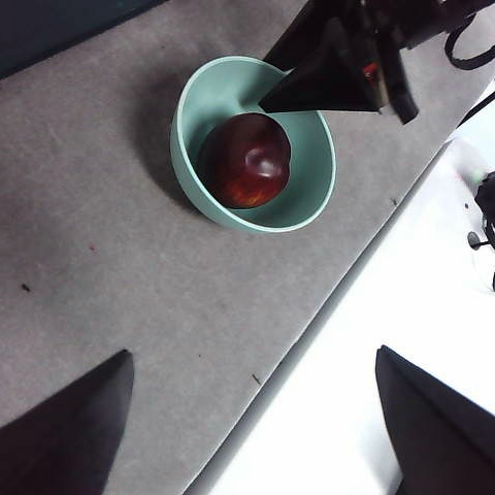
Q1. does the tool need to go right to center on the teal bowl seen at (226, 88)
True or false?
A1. false

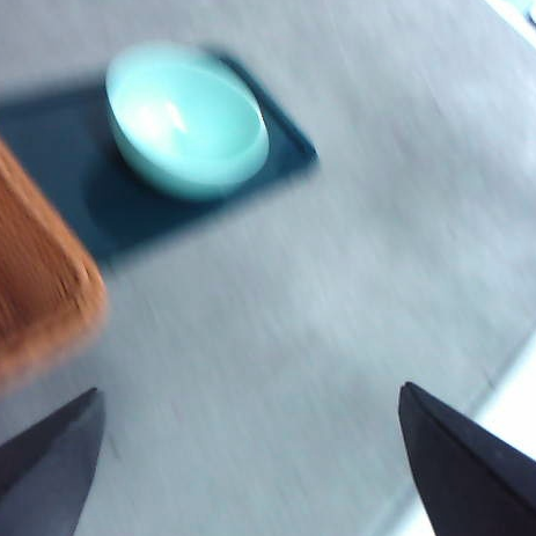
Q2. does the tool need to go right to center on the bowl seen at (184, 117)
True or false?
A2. false

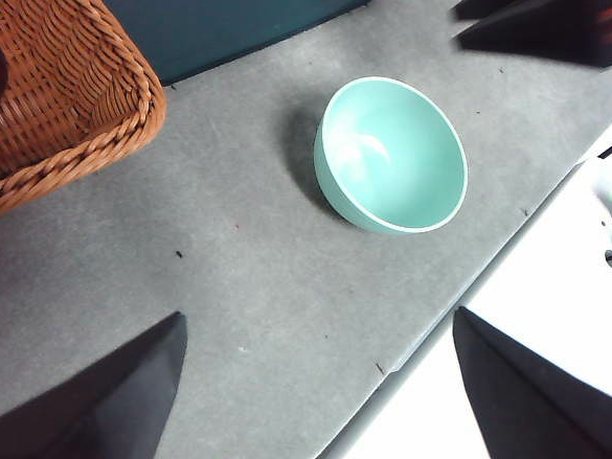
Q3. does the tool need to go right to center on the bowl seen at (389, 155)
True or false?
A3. true

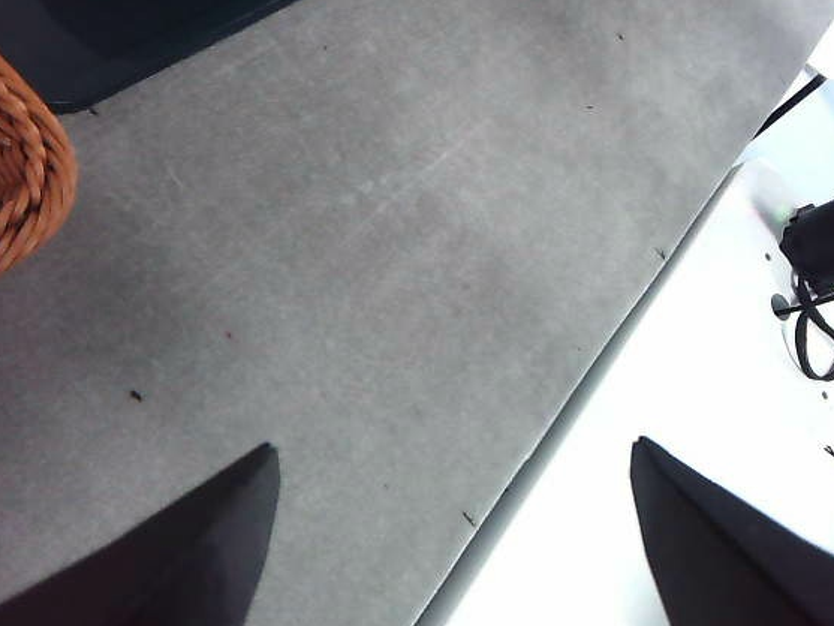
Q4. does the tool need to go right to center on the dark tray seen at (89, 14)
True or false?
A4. false

